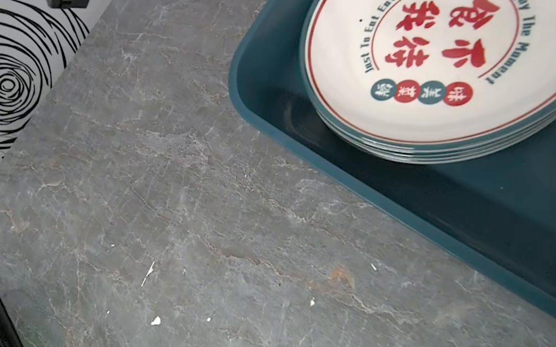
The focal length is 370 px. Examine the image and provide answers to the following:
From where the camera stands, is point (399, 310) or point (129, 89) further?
point (129, 89)

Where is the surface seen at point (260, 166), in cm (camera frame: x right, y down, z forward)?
(-1.9, -0.5, 35.0)

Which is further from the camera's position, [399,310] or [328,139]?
[328,139]

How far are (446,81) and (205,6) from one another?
0.968 feet

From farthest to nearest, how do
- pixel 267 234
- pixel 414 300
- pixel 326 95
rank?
pixel 267 234 → pixel 326 95 → pixel 414 300

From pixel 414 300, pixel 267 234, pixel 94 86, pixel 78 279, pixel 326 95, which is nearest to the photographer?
pixel 414 300

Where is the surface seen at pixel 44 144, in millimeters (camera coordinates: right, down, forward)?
(-321, -37, 478)

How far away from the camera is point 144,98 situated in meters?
0.437

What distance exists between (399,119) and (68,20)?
53.3 centimetres

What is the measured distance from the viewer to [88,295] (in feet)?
1.198

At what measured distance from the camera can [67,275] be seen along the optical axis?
384 mm

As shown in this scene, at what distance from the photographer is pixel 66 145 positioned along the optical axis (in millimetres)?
460

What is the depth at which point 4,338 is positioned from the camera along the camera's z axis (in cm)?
37.7

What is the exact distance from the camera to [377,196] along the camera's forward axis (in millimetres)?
227

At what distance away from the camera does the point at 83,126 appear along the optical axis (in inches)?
18.09

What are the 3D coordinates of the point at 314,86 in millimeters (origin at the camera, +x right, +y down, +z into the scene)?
(26, -63, 302)

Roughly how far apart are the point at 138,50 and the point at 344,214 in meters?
0.335

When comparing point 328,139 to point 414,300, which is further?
point 328,139

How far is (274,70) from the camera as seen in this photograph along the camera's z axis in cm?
33.9

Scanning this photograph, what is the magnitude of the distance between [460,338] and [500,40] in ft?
0.626

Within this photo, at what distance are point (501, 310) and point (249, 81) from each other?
235mm

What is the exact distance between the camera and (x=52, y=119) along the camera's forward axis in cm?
49.0

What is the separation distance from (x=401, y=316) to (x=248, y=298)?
11.9 cm
